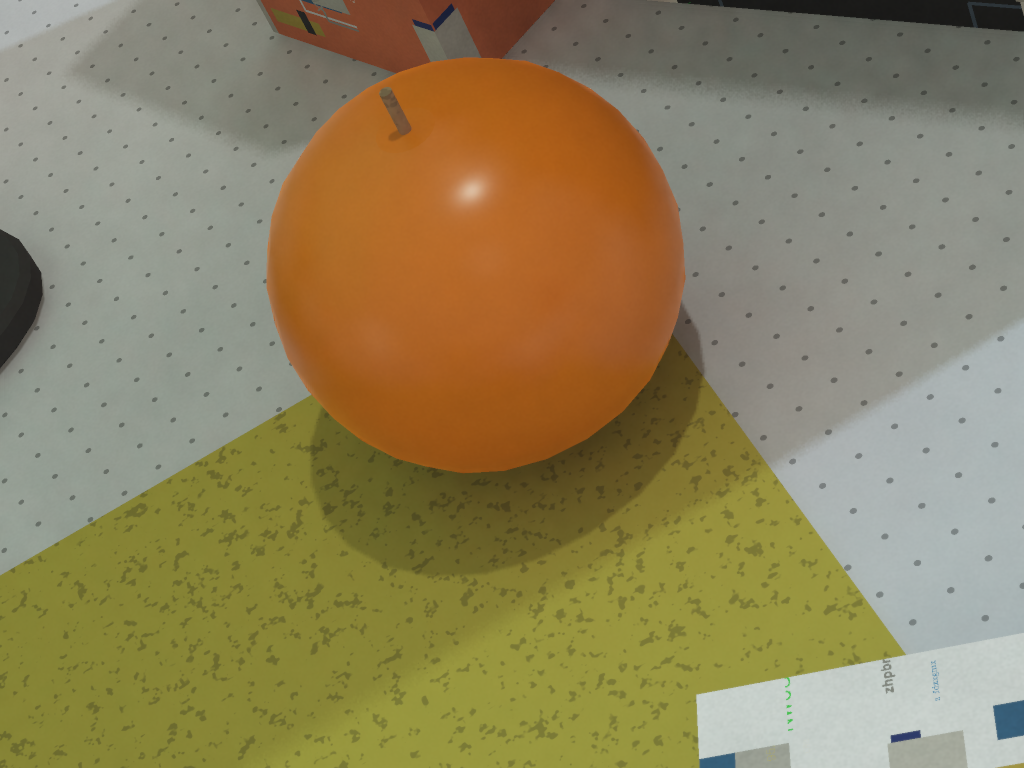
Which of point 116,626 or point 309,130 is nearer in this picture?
point 116,626

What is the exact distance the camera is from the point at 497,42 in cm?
59.4

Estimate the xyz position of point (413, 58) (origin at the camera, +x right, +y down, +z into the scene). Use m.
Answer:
(-0.024, -0.078, 0.594)

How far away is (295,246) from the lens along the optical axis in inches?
18.60

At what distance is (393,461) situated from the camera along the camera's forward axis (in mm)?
522

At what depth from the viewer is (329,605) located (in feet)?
1.649

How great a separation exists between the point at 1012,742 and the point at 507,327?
0.120m

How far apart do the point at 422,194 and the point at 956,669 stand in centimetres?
13.0

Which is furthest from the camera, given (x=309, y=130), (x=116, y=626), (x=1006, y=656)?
(x=309, y=130)

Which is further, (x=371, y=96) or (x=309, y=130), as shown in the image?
(x=309, y=130)

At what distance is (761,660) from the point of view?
458mm

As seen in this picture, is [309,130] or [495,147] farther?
[309,130]

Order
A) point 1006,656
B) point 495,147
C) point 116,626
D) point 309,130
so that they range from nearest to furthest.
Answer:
point 1006,656 < point 495,147 < point 116,626 < point 309,130

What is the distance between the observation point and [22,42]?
0.673m

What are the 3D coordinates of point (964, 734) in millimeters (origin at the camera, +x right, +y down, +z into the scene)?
(74, 57, 404)

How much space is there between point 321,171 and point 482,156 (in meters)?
0.034

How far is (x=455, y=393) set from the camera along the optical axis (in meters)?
0.463

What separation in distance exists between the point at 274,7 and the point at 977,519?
9.77 inches

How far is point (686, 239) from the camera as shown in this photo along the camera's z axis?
1.760 feet

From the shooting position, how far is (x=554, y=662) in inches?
18.65

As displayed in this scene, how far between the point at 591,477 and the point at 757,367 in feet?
0.134

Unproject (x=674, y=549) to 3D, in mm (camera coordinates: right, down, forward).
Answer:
(31, 32, 481)

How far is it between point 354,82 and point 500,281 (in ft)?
0.560
